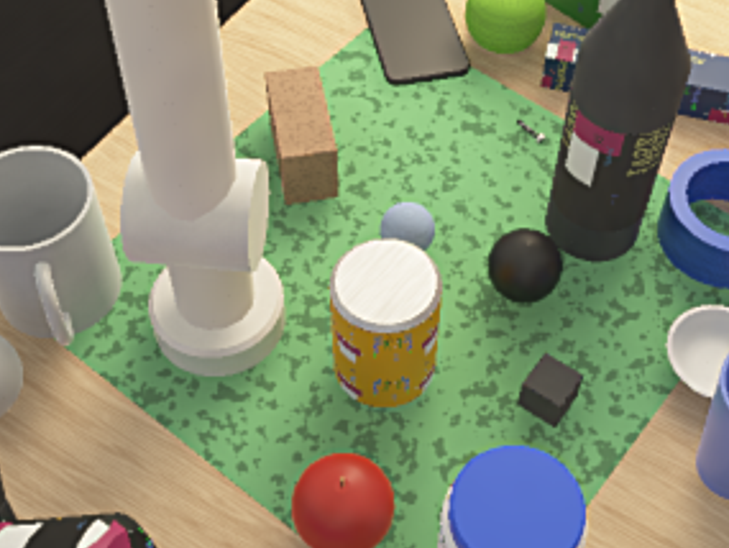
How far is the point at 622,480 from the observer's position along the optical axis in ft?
2.524

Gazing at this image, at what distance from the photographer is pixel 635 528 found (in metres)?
0.750

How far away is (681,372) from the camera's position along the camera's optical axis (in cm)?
80.2

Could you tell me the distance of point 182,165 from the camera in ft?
2.154

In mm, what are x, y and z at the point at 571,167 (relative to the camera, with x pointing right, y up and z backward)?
(151, 77, -805)

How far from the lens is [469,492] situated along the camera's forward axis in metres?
0.604

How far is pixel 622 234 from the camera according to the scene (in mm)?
847

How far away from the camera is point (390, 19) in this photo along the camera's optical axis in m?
1.017

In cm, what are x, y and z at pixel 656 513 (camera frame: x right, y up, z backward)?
(19.8, -16.2, -75.6)

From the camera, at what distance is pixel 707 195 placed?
903 millimetres

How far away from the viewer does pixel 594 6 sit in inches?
39.16
